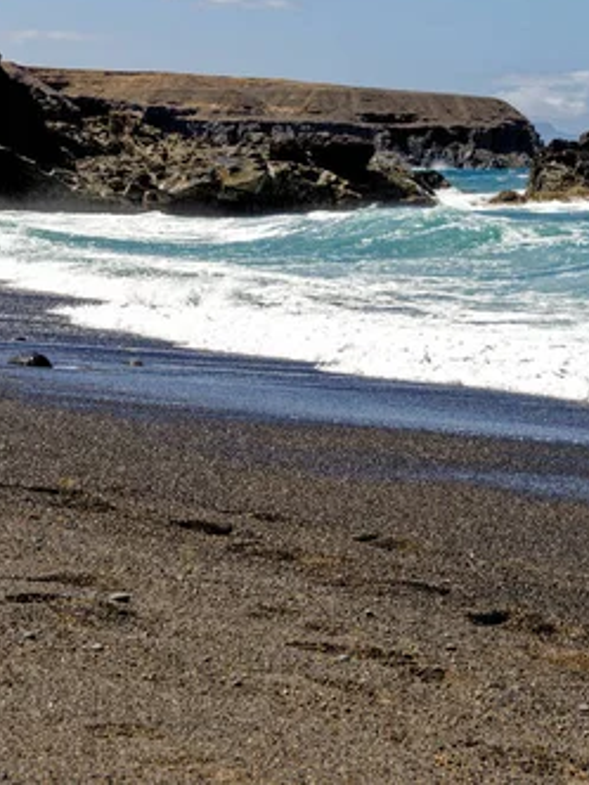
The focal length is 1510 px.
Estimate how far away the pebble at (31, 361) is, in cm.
1176.6
